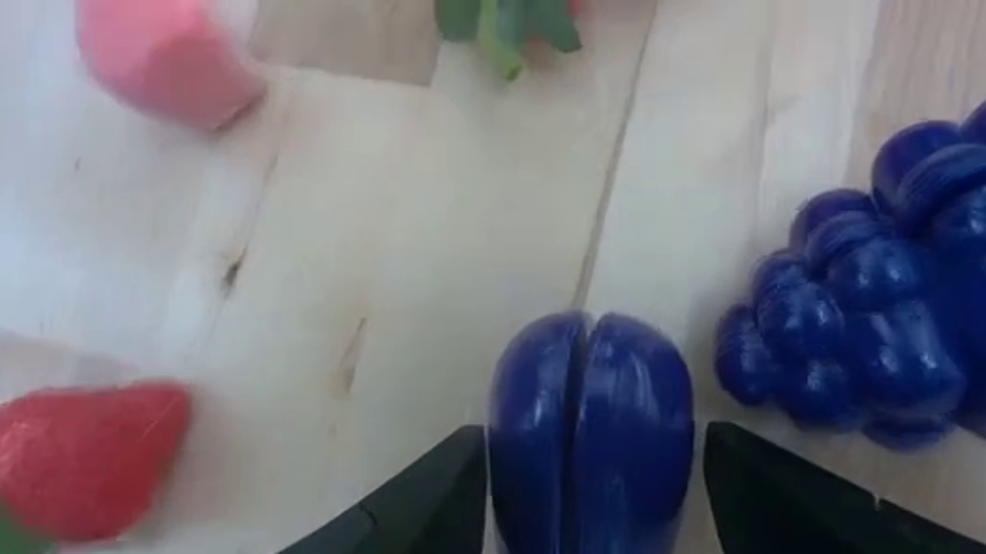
Input: Taking min over x of the image's centre point and the strawberry at [51, 479], which would be picked, the centre or the object?
Output: the object
Input: Panning a tight window horizontally from the purple toy eggplant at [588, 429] toward the strawberry at [51, 479]: is that a pan to the left or right?
Output: left
